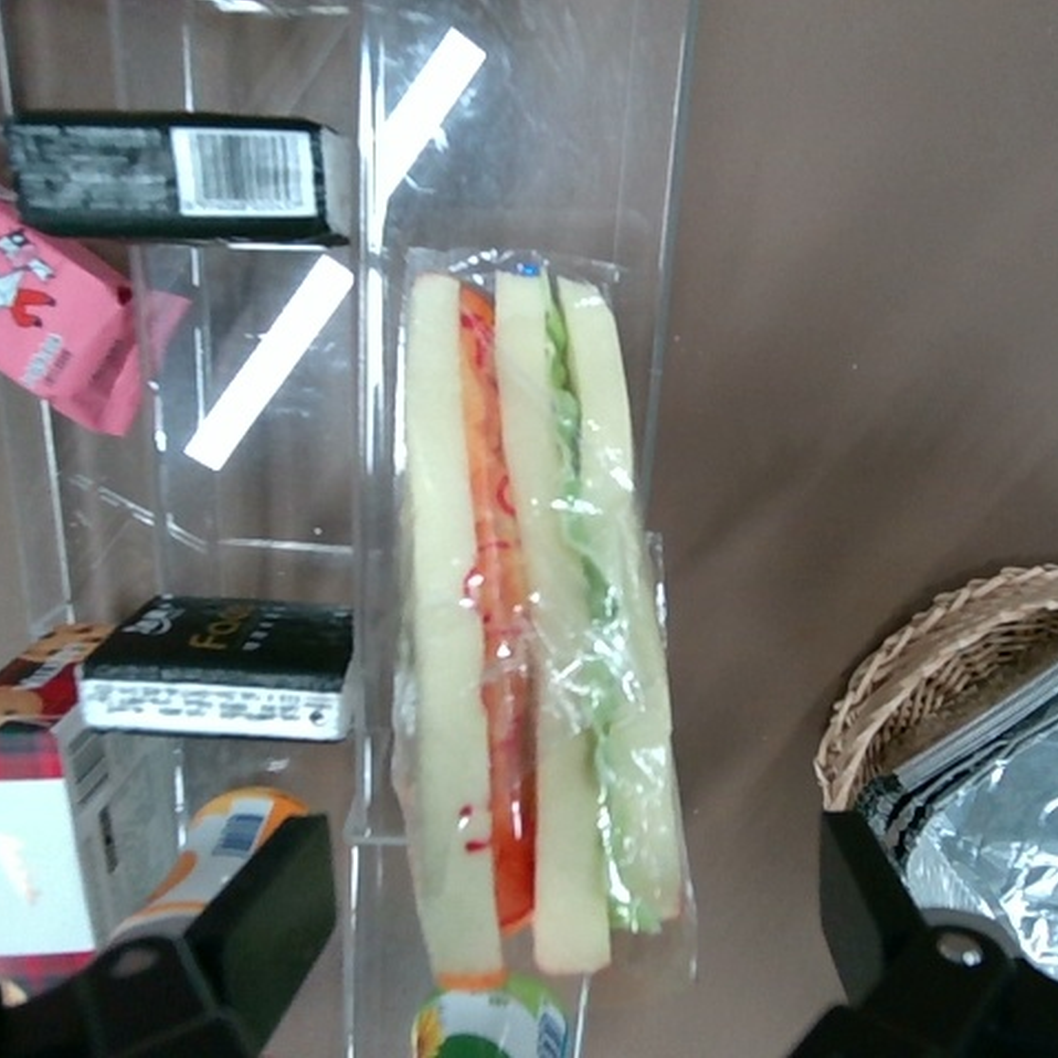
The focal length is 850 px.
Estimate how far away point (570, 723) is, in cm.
15.6
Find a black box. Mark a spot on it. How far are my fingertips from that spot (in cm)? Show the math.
Where the fingertips would meet: pixel (583, 821), depth ≈ 15.5 cm
Black box: pixel (175, 180), depth ≈ 20.5 cm
Forward = object depth - fingertip depth = 20.5 - 15.5 = 5.0 cm
Right of the fingertips ≈ -10.3 cm
Down from the fingertips ≈ -13.8 cm
Straight-line distance = √(forward² + right² + down²) = √(5.0² + (-10.3)² + (-13.8)²) = 17.9 cm
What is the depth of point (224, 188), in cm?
20.7
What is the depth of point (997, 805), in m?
0.393
